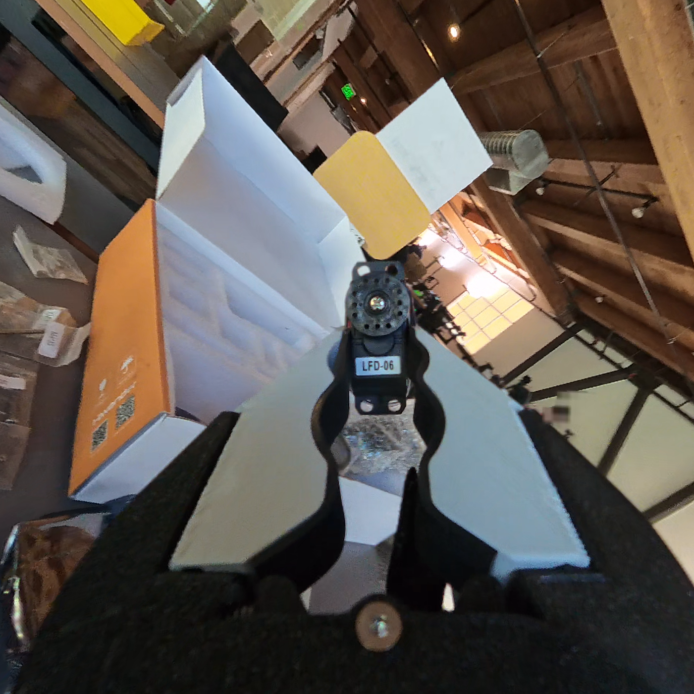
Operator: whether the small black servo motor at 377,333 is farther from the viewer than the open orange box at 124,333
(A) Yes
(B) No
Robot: B
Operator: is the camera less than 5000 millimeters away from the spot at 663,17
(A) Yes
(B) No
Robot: A
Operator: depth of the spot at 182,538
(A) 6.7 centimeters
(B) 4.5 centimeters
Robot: A
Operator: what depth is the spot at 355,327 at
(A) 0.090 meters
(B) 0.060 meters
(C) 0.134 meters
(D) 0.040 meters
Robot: C
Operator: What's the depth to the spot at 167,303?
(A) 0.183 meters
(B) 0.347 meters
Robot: B
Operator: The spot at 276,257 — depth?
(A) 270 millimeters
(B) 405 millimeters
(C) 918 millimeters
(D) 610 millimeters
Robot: D
